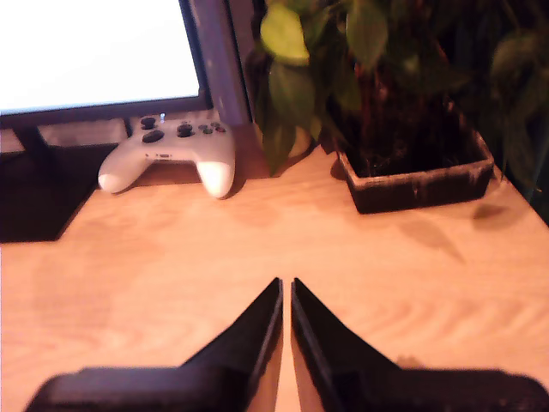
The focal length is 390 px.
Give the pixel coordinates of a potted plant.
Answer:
[413,171]

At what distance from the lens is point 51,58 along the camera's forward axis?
31.4 cm

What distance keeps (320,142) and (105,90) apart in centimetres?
23.7

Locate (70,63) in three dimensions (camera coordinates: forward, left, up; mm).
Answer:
(315, 168, 114)

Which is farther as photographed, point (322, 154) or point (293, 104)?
point (322, 154)

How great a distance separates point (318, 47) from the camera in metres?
0.325

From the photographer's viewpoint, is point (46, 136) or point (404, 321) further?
point (46, 136)

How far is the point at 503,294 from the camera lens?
0.899 feet

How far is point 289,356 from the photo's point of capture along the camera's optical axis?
26.1 centimetres

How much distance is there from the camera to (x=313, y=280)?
1.011 ft

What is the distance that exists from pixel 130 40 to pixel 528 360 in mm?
350

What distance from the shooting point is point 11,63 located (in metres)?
0.318

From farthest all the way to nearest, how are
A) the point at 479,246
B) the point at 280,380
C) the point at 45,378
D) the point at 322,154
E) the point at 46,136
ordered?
the point at 46,136, the point at 322,154, the point at 479,246, the point at 45,378, the point at 280,380

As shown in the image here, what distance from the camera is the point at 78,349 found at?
11.45 inches

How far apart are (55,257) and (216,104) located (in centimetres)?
21.5

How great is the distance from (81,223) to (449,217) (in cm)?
36.4

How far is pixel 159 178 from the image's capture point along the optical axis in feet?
1.512

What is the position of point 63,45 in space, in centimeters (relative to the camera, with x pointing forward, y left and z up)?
(30.6, 16.9, 12.6)

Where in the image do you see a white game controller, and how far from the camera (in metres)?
(171, 154), 0.423 metres
